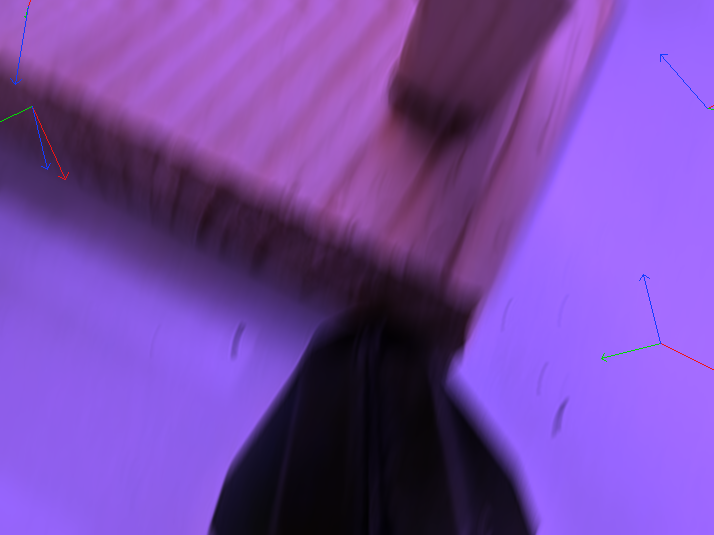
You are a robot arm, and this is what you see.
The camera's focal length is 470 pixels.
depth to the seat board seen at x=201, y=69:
0.10 m
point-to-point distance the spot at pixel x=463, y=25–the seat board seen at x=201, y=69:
0.05 m
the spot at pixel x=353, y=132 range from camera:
0.09 m
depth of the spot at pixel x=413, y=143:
0.09 m
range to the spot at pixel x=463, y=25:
0.08 m
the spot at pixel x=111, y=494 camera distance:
0.08 m
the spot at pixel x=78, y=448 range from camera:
0.08 m
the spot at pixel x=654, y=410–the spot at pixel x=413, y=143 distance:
0.07 m
